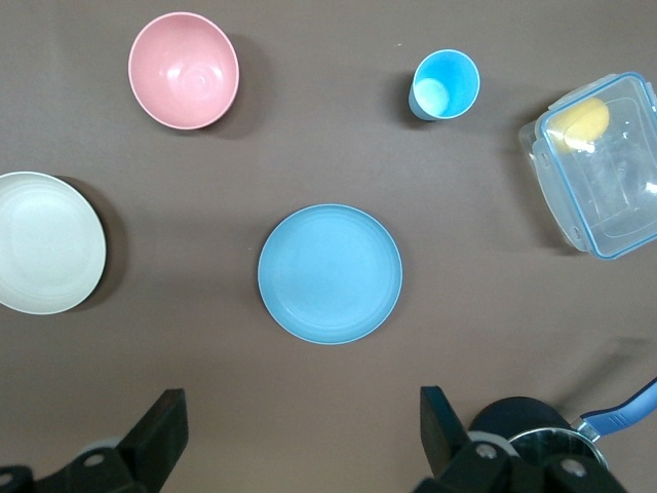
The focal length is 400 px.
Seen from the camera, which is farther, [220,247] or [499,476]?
[220,247]

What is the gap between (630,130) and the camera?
48.1cm

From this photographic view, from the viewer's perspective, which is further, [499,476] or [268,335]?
[268,335]

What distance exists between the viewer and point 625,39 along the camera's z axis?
1.695ft

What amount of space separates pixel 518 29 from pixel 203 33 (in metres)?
0.406

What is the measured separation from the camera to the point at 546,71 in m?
0.524

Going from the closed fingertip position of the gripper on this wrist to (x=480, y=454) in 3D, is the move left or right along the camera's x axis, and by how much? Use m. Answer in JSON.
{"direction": "right", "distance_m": 0.050}

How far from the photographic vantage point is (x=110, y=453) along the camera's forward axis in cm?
10.7

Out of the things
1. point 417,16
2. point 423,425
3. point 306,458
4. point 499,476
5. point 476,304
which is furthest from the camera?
point 306,458

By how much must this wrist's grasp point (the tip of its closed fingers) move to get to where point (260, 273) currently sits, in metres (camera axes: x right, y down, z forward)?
(-0.088, -0.024, 0.393)

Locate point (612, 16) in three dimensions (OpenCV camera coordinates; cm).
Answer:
(36.5, -30.0, 51.2)

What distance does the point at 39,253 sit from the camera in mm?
551

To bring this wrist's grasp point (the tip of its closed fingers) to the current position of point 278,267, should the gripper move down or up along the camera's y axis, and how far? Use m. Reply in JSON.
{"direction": "up", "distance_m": 0.032}

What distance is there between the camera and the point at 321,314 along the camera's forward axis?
0.577m

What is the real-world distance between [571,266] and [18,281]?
784mm

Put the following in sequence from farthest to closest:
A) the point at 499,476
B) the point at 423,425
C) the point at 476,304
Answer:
the point at 476,304, the point at 423,425, the point at 499,476

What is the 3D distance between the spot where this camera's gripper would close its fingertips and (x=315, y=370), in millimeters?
447

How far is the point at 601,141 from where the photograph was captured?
483 mm

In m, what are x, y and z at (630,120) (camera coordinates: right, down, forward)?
(0.365, -0.155, 0.479)

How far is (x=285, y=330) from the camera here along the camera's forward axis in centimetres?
57.0

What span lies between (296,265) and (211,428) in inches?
11.45

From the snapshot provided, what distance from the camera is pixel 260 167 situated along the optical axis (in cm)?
54.8

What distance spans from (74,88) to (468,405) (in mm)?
722

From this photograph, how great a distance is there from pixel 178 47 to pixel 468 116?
39.0 cm

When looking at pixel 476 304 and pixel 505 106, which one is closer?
pixel 505 106

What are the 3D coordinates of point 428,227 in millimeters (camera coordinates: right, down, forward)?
(137, -29, 559)

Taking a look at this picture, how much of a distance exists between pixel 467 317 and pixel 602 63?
38.7 cm
